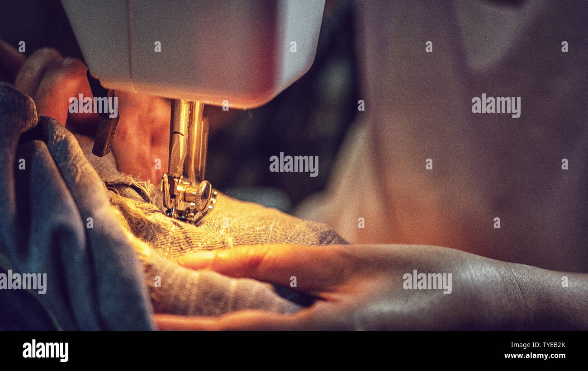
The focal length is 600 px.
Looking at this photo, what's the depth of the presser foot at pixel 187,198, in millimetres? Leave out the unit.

262

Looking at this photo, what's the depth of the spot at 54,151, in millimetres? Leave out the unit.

233

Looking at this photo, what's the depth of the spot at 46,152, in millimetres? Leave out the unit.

230

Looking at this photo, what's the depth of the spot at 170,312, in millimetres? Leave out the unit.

222

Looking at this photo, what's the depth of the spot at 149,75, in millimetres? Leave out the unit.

229

